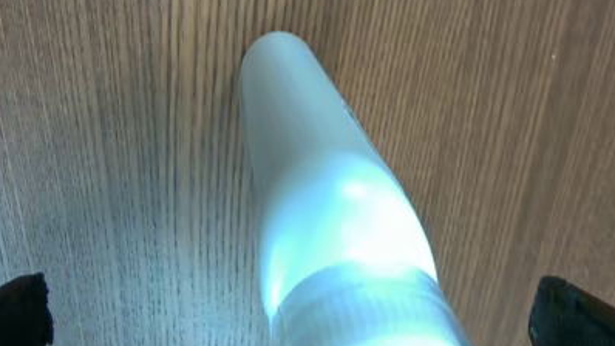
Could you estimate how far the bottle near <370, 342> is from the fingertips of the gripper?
3.0 cm

